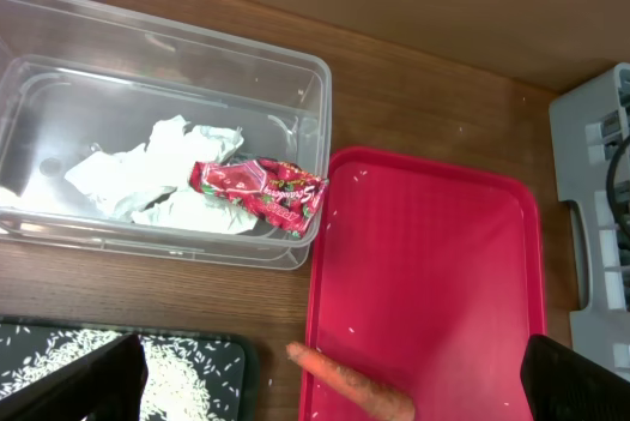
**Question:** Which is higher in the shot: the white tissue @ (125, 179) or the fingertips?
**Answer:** the white tissue @ (125, 179)

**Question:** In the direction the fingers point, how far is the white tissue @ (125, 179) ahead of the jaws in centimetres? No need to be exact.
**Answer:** 27

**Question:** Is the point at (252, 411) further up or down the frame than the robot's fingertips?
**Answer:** down

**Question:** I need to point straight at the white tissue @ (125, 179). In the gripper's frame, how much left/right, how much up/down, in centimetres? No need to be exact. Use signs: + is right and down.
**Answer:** [-20, 6]

